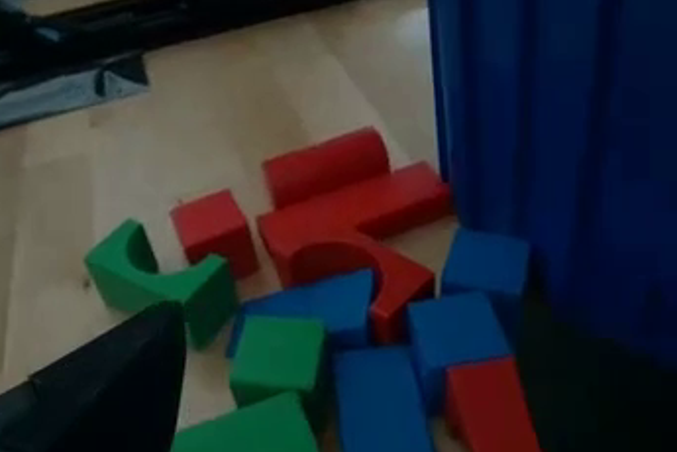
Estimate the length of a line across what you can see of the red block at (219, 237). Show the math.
True span ≈ 2.9 cm
Edges: (184, 249), (247, 228)
Span in pixels = √((247 − 184)² + (249 − 228)²) = 66 px
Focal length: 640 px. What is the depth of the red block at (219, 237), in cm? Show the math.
Depth = focal length × true span / span in pixels = 640 × 2.9 / 66 = 28.1 cm
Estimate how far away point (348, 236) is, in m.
0.27
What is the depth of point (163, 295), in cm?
25.8
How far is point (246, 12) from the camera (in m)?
0.49
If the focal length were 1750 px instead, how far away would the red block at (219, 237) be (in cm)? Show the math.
Depth = focal length × true span / span in pixels = 1750 × 2.9 / 66 = 76.9 cm
